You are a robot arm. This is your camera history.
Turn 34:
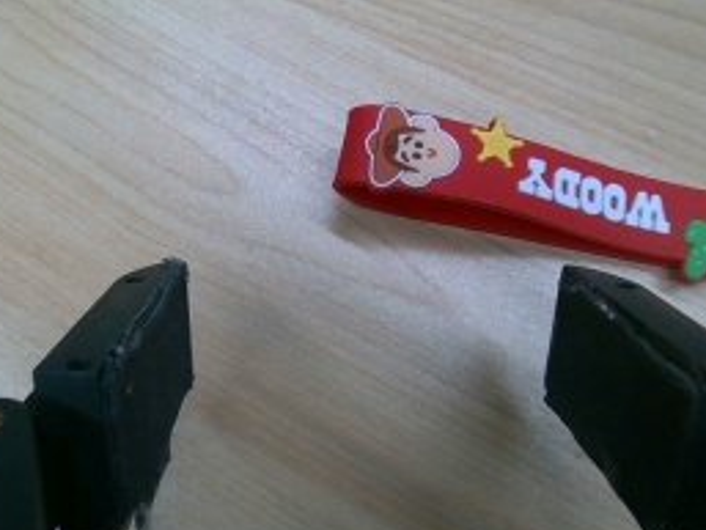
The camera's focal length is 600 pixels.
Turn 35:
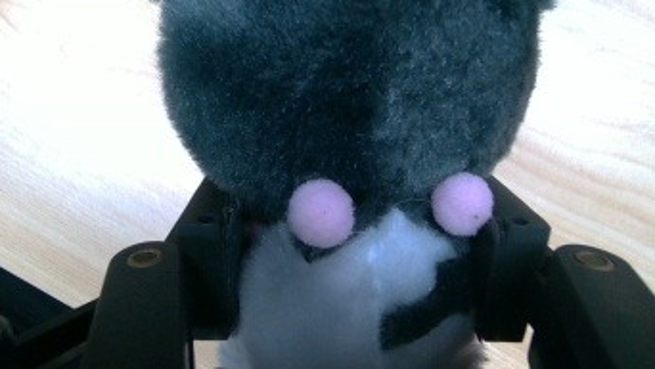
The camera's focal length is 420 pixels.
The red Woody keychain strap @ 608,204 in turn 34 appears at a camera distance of 0.120 meters.
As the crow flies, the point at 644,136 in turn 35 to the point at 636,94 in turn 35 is 0.024 meters.
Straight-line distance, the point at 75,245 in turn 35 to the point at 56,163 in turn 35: 0.051 meters.
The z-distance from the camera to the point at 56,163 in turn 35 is 0.236 meters.
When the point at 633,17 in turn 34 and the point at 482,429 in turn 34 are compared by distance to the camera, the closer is the point at 482,429 in turn 34.
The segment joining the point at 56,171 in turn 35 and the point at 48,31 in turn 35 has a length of 0.079 meters.
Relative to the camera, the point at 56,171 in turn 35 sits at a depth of 0.237 meters.
